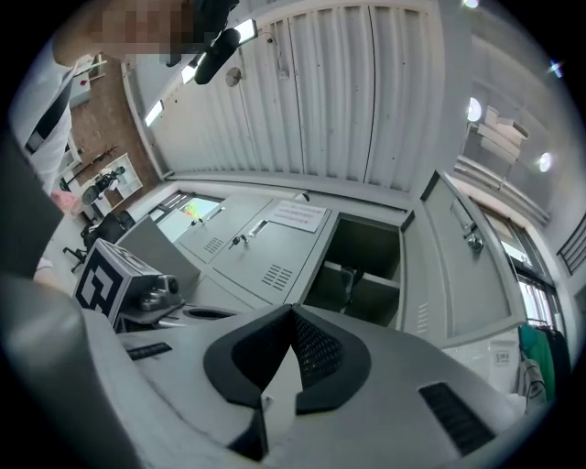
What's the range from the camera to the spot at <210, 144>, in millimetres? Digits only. 1927
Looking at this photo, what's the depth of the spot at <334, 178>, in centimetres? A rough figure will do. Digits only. 150
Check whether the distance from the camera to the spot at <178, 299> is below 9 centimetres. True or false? false
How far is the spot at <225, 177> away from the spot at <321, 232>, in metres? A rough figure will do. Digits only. 2.17
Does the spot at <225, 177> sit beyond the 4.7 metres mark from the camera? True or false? false
